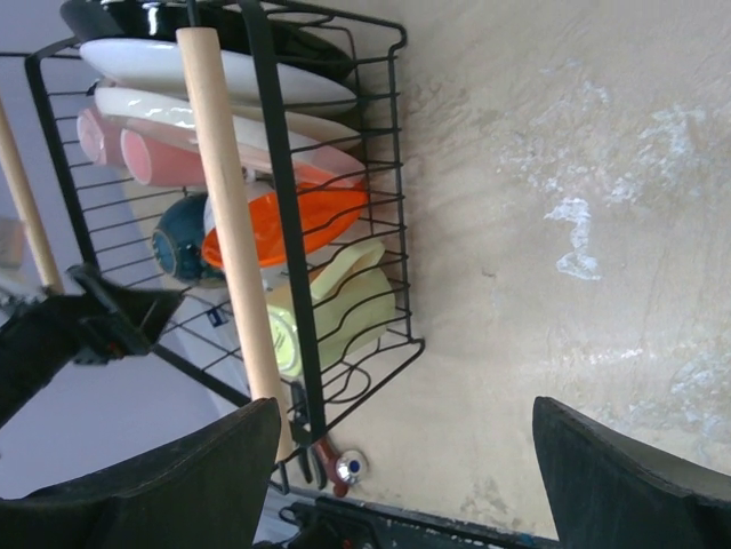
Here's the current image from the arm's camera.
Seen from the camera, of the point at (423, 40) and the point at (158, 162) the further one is the point at (158, 162).
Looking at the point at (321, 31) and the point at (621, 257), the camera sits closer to the point at (621, 257).
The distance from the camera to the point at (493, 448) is 0.46m.
